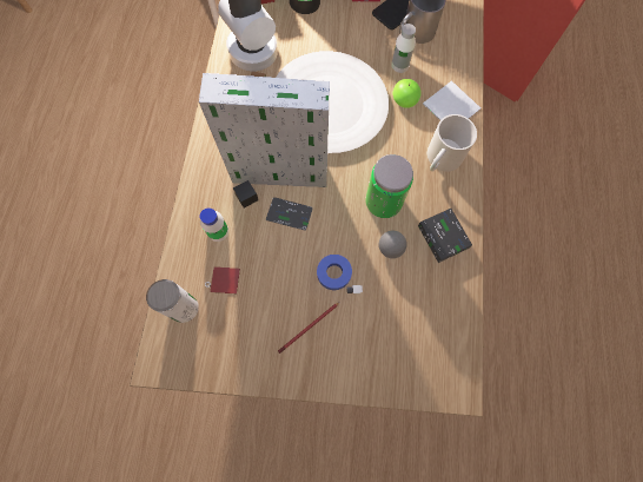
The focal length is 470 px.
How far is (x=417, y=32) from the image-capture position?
1085 millimetres

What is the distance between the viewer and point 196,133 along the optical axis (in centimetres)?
103.5

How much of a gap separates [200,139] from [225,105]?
0.32 m

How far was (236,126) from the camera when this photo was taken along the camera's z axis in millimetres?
785

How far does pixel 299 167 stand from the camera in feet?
3.00

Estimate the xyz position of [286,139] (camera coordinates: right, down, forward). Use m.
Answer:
(-0.059, -0.176, 0.816)

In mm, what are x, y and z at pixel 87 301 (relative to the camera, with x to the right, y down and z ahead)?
(-837, 214, 1788)

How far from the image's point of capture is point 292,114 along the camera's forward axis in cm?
74.1

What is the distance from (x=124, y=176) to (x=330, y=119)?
47.26 inches

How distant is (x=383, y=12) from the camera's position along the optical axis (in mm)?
1134

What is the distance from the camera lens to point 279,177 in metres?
0.96

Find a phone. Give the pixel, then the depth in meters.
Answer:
(395, 7), 1.140 meters

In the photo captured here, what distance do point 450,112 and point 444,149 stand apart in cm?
16.9

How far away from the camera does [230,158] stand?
0.89 meters
